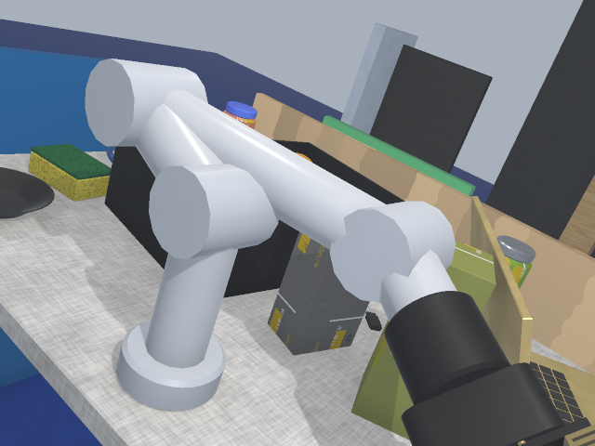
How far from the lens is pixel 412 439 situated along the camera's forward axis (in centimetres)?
37.9

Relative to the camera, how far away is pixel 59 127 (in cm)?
108.2

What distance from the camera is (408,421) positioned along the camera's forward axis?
38.3 centimetres

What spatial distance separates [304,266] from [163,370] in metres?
0.197

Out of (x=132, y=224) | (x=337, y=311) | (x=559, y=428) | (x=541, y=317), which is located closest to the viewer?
(x=559, y=428)

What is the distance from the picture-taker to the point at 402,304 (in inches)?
16.48

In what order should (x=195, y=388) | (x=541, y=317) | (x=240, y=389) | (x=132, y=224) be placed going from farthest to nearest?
(x=541, y=317) > (x=132, y=224) > (x=240, y=389) > (x=195, y=388)

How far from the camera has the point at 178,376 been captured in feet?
1.633

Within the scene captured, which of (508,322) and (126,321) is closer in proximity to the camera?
(508,322)

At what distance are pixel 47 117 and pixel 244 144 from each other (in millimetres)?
730

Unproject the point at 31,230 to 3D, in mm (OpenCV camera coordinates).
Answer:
(-334, 10, 702)

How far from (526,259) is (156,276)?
0.500 metres

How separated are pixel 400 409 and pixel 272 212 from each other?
0.814 feet

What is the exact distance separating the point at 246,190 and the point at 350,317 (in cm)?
27.0

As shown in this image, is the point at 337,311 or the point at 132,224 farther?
the point at 132,224

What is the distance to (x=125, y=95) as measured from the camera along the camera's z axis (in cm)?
47.0

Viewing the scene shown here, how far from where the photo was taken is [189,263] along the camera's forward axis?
467 millimetres

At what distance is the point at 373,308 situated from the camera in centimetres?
79.9

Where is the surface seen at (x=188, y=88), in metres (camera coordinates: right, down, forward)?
(-0.100, -0.123, 0.511)

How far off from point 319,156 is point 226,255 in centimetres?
58.5

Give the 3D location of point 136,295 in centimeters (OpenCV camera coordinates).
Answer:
(-18.7, 8.4, 65.0)

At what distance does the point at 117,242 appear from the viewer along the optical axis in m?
0.742

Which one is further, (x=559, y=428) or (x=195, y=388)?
(x=195, y=388)
